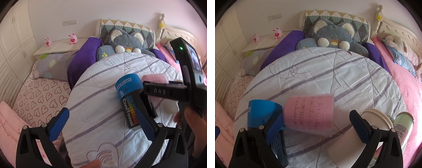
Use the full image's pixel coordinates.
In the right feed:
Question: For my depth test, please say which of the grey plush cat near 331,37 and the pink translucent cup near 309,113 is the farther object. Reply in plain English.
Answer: Of the grey plush cat near 331,37 and the pink translucent cup near 309,113, the more distant from the viewpoint is the grey plush cat.

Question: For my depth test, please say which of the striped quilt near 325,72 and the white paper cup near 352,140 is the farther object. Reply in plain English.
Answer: Of the striped quilt near 325,72 and the white paper cup near 352,140, the more distant from the viewpoint is the striped quilt.

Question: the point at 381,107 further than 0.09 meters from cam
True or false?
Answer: True.

